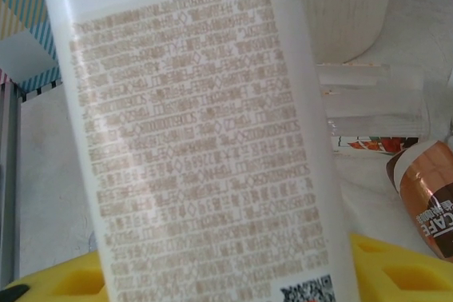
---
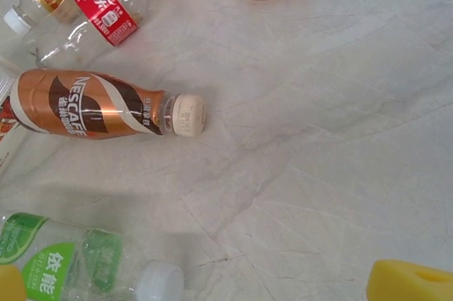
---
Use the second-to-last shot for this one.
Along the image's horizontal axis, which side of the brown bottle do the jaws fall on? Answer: left
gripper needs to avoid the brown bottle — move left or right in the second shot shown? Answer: right
